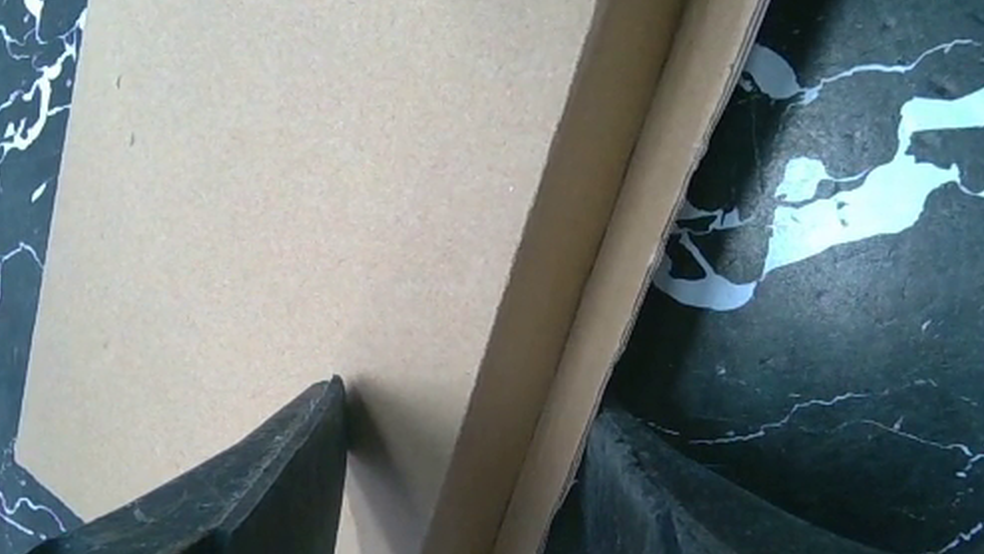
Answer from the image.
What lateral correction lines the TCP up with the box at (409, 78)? 9 millimeters to the left
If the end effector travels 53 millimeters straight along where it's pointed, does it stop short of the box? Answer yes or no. no
